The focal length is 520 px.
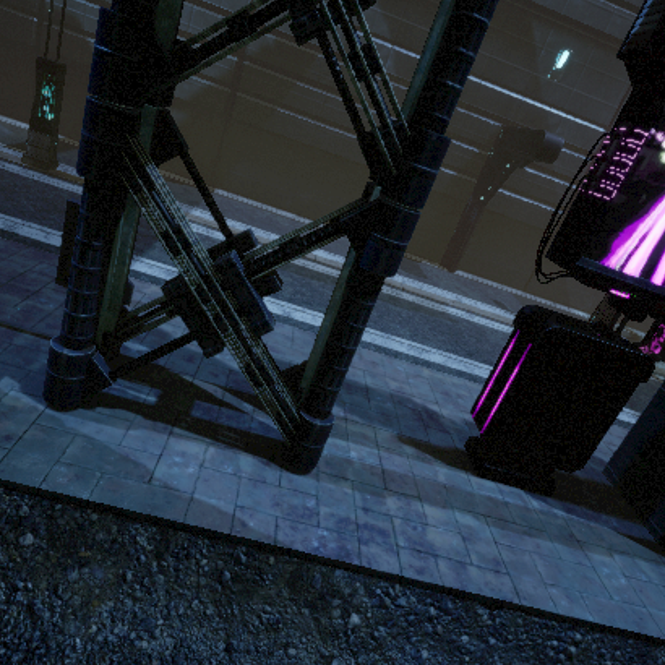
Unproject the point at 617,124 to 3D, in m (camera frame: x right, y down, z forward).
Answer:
(3.07, -2.26, 5.67)

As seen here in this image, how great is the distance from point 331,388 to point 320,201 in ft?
44.8

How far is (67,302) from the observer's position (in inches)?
193

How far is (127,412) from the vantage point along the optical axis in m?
5.61

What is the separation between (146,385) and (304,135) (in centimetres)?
1292

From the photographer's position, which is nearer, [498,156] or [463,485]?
[463,485]

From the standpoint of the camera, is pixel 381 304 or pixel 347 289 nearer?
pixel 347 289

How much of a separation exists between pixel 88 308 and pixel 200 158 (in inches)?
539

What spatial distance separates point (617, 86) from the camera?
1690 cm

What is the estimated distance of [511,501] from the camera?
6.65m

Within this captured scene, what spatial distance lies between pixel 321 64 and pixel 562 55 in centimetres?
752

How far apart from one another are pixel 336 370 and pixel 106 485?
7.83 feet

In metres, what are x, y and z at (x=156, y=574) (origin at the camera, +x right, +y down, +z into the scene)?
(-1.54, 2.11, 4.49)

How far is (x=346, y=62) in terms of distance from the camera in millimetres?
4136

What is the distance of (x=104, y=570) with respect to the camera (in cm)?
441

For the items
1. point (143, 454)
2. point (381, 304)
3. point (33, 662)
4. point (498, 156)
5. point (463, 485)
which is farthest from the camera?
point (498, 156)

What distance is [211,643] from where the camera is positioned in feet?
14.5

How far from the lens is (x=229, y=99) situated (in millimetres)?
16479

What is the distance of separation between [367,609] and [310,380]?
7.47 feet

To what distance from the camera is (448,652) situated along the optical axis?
4.93m

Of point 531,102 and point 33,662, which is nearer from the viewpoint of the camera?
point 33,662

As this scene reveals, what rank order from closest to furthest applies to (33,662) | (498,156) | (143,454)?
(33,662), (143,454), (498,156)

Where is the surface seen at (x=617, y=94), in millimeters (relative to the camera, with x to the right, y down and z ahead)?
(9199, -7708, 17000)
